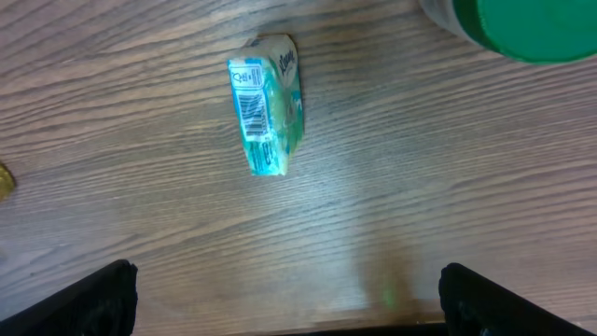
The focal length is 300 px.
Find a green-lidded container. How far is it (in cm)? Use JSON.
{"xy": [539, 32], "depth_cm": 10.5}
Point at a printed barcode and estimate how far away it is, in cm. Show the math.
Position in the image: (252, 101)
Edge pixels: (250, 93), (258, 140)
Span in pixels = √((258 - 250)² + (140 - 93)²) = 48 px
True span ≈ 2.7 cm
Depth = focal length · true span / span in pixels = 300 · 2.7 / 48 = 16.9 cm
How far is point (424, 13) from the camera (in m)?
0.177
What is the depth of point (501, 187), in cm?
24.0
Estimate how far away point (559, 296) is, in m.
0.305
